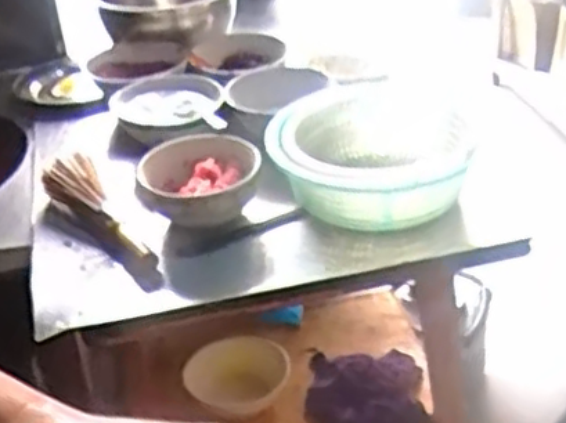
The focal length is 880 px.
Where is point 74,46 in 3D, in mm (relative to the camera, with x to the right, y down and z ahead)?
(-322, -254, 1397)

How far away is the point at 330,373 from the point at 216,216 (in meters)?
0.426

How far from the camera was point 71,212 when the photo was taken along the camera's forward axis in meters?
1.104

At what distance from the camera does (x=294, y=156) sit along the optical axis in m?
1.065

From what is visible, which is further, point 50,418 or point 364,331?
point 364,331

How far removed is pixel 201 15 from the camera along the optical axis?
4.722 feet

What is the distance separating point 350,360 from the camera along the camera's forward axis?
1.385 meters

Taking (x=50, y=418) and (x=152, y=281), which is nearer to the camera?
(x=50, y=418)

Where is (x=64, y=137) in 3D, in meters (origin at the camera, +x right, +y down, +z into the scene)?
(-0.314, -0.105, 1.293)

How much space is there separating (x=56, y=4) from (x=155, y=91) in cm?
30.7

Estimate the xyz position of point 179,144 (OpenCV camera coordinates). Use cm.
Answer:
(-12.7, -8.2, 109.7)

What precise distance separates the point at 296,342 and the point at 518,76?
1.453 m

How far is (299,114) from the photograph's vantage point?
1138mm

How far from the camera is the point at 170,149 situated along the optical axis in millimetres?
1098

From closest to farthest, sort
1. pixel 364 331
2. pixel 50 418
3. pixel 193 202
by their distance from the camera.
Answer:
pixel 50 418, pixel 193 202, pixel 364 331

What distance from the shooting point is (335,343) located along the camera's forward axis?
4.613ft

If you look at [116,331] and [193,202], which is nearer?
[116,331]

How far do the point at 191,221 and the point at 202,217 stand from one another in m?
0.016

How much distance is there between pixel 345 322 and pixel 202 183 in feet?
1.640

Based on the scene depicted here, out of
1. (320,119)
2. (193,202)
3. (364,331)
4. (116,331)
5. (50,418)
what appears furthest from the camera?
(364,331)

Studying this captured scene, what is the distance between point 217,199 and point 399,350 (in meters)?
0.483

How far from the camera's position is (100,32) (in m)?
1.406

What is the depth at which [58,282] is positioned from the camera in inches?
40.29
